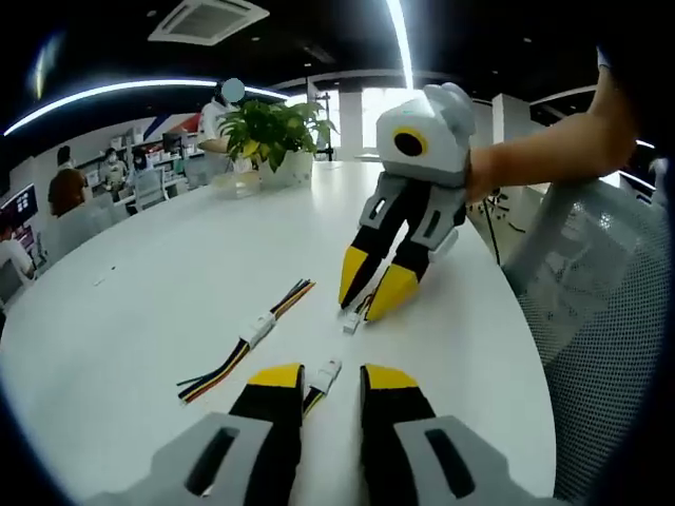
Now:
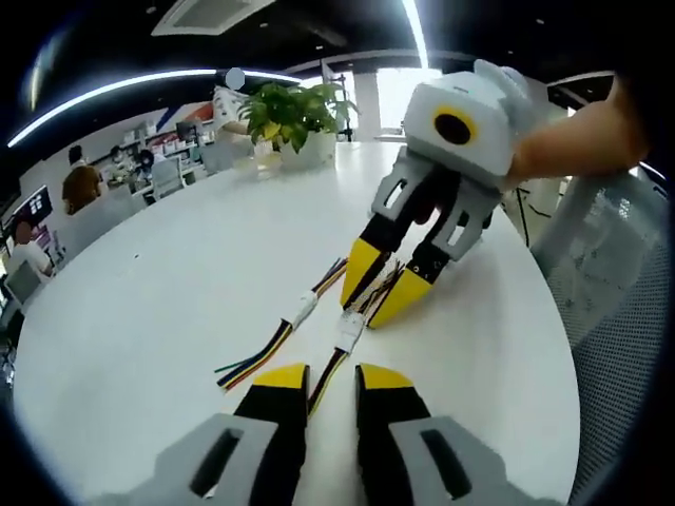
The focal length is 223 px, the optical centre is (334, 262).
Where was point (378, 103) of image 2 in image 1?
[361, 123]
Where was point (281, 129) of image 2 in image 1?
[259, 147]
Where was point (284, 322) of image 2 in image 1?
[241, 340]
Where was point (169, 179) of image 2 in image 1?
[151, 190]
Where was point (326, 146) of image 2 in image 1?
[302, 165]
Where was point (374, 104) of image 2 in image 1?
[358, 124]
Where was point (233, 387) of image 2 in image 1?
[193, 400]
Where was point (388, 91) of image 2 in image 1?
[372, 110]
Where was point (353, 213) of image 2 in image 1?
[322, 234]
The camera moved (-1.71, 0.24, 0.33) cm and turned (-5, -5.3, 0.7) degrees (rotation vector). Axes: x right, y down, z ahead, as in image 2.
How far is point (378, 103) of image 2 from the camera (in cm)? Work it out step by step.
In image 1: (361, 123)
Lens distortion: too large to triangulate
Estimated depth ≈ 442.6 cm
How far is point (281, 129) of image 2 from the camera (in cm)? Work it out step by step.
In image 1: (259, 147)
Lens distortion: too large to triangulate
Estimated depth ≈ 54.3 cm
